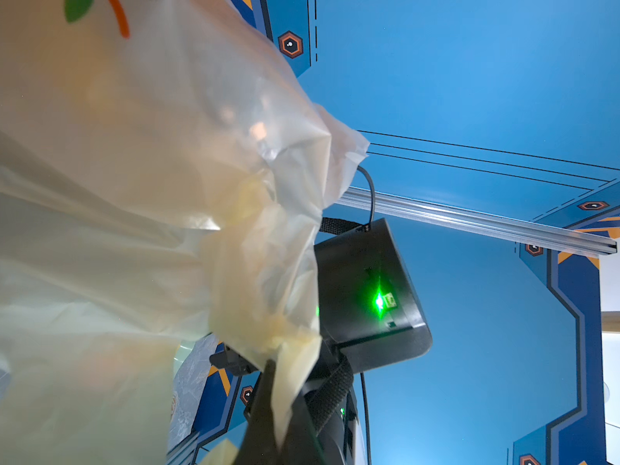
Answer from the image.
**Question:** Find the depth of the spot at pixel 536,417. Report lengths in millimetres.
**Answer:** Roughly 697 mm.

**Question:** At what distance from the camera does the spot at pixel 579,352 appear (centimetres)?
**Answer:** The camera is 73.5 cm from the spot at pixel 579,352.

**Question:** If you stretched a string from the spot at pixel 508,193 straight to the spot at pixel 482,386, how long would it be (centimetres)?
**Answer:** They're about 45.2 cm apart.

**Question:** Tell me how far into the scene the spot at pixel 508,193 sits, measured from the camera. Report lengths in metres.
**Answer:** 0.694 m from the camera.

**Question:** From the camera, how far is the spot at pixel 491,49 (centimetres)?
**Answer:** That's 39.4 cm.

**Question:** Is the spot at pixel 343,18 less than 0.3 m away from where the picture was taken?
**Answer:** no

